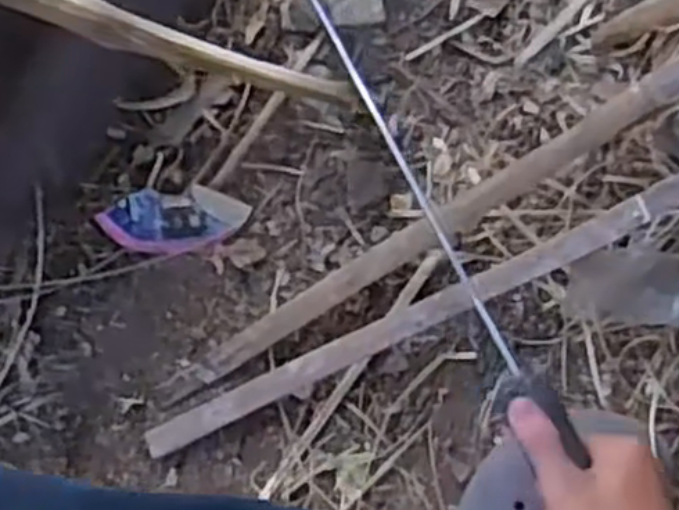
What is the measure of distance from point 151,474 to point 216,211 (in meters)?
0.182

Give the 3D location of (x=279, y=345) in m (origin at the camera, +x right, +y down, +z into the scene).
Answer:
(-0.040, 0.061, 0.661)

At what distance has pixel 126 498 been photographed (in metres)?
0.367

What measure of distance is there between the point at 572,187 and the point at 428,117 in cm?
10.7

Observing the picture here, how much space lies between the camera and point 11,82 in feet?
2.146

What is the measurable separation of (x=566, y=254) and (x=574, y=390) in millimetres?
108

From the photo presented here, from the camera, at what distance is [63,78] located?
65.9cm

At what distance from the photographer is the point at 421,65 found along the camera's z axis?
2.188ft

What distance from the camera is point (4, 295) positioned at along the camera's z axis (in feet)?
2.235

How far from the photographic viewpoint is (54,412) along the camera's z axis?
0.679m

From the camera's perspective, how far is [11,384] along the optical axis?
680mm

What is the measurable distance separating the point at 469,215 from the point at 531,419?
158mm

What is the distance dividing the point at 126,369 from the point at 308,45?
24.9 centimetres

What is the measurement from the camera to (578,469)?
50.5 centimetres

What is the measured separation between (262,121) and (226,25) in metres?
0.068

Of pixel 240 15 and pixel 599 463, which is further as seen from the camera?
pixel 240 15

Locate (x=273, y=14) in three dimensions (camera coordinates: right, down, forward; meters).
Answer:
(-0.043, -0.159, 0.670)

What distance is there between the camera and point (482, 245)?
25.69 inches

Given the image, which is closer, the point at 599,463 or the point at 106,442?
the point at 599,463

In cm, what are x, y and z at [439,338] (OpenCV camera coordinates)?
(6.8, 5.7, 66.1)
